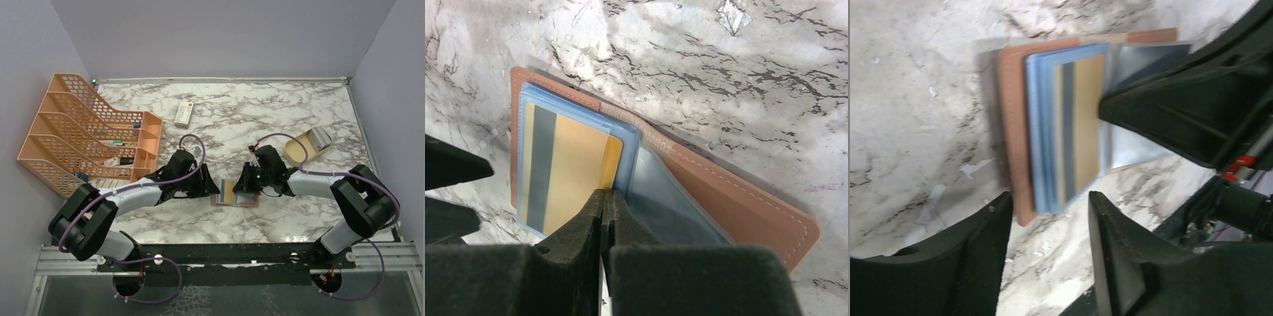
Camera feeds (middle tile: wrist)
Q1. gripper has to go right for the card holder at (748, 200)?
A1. Yes

